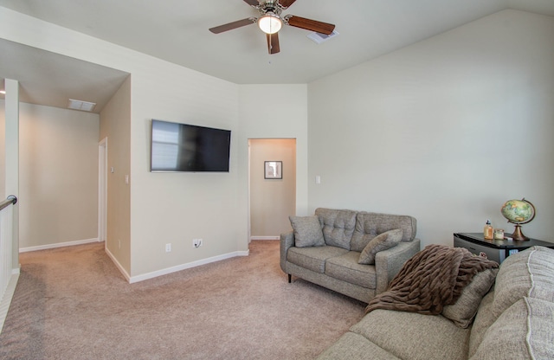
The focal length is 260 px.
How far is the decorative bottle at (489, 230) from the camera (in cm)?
225.6
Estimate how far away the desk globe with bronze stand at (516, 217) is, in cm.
217.0
